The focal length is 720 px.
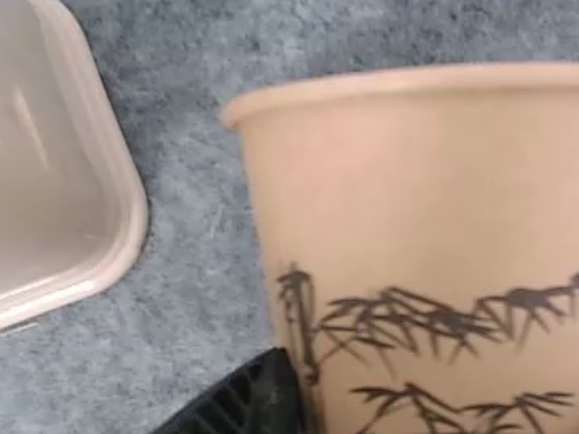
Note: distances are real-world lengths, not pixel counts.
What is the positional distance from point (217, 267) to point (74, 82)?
5.0cm

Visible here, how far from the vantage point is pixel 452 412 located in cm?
9.8

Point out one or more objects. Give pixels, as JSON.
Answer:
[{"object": "paper cup", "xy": [450, 201]}]

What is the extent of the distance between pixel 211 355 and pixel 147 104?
0.191 feet

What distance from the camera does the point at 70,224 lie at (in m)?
0.141

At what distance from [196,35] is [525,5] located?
7.5cm

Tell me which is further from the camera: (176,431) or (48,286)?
(48,286)

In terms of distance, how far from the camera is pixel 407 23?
0.165 meters

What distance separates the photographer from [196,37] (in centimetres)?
17.0

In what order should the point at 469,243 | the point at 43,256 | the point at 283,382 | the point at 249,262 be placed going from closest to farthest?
the point at 469,243 → the point at 283,382 → the point at 43,256 → the point at 249,262

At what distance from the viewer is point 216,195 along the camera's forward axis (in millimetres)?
166

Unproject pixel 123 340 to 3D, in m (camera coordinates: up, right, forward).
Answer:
(-0.028, -0.037, 0.165)

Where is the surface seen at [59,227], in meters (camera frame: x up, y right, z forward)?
(-0.002, -0.041, 0.137)

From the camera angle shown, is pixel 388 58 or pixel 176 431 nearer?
pixel 176 431

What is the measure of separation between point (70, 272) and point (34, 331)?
1.7 cm

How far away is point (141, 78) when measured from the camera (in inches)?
6.73

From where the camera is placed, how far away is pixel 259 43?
168 mm

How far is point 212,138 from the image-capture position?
0.167 m
